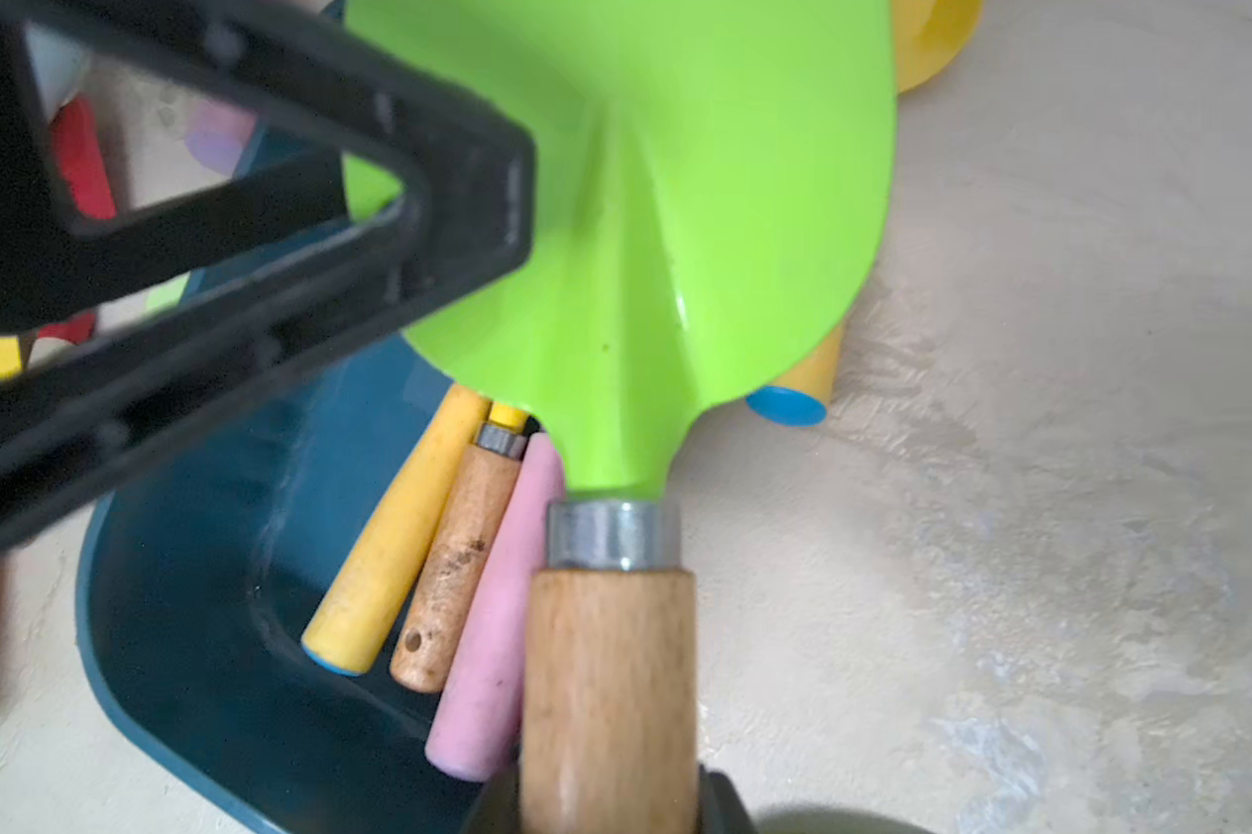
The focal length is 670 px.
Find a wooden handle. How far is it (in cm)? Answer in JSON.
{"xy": [609, 765], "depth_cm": 8.0}
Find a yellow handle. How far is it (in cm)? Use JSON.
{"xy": [351, 624], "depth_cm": 22.7}
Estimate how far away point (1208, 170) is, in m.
0.215
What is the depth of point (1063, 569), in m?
0.207
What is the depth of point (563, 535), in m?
0.089
